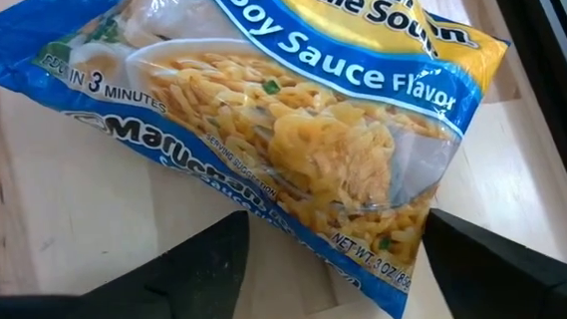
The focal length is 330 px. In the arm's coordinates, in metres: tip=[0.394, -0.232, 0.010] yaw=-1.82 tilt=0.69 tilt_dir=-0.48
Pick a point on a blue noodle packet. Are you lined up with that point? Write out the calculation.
Blue noodle packet: pixel (293, 145)
Spot straight below the gripper: (343, 228)
Gap right in the picture: about -0.020 m
Gap up in the picture: about 0.018 m
Picture right, in the arm's axes = (cos(yaw), sin(yaw)) = (cos(-1.82), sin(-1.82)) = (-0.247, -0.969)
Picture up, in the arm's axes = (-sin(yaw), cos(yaw)) = (0.969, -0.247)
Move = gap right * picture right + gap up * picture up = -0.020 * (-0.247, -0.969) + 0.018 * (0.969, -0.247) = (0.022, 0.015) m
Goal = tip + move = (0.394, -0.232) + (0.022, 0.015) = (0.416, -0.217) m
Length of the move = sqrt(0.022^2 + 0.015^2) = 0.027 m
Lined up (within 0.02 m)? 0.027 >= 0.02, so no
